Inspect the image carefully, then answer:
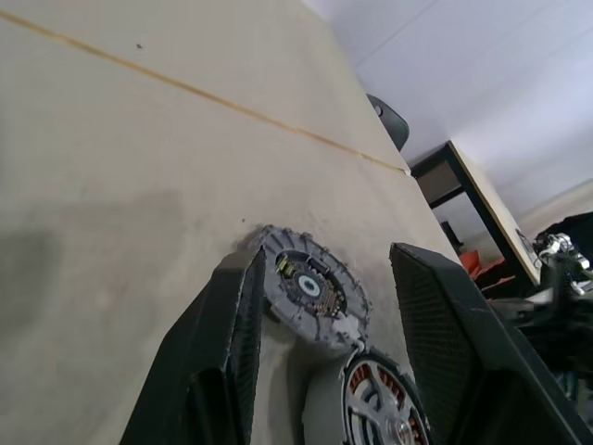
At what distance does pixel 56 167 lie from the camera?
0.492 ft

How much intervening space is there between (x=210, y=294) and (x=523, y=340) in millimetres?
59

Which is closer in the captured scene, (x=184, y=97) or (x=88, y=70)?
(x=88, y=70)

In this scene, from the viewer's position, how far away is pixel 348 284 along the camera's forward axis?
9.28 inches

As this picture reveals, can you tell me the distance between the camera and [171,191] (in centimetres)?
18.9

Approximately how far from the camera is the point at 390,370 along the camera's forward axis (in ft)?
0.683

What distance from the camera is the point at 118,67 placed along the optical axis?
0.211 meters

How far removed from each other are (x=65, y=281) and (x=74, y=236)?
0.019 meters

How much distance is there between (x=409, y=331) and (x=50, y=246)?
0.421 ft

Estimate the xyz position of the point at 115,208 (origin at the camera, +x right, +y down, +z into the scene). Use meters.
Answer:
(-0.080, -0.008, 0.160)

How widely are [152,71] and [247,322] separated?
0.702 feet

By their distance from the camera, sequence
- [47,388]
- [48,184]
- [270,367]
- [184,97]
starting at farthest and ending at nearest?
[184,97], [270,367], [48,184], [47,388]

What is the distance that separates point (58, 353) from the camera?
11.7 centimetres

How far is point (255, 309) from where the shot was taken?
83 mm

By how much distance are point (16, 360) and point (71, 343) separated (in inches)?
0.63

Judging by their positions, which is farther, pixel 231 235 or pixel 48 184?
pixel 231 235

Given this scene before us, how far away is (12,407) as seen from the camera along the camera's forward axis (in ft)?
0.335

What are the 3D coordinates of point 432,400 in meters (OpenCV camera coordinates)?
(0.030, 0.038, 0.079)

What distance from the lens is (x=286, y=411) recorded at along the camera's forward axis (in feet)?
0.569

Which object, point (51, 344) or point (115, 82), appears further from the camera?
point (115, 82)

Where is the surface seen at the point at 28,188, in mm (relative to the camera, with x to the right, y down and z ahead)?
(-103, -14, 137)

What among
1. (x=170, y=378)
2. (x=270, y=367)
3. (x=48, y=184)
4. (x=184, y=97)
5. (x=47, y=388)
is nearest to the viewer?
(x=170, y=378)

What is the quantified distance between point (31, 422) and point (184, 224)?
101 millimetres
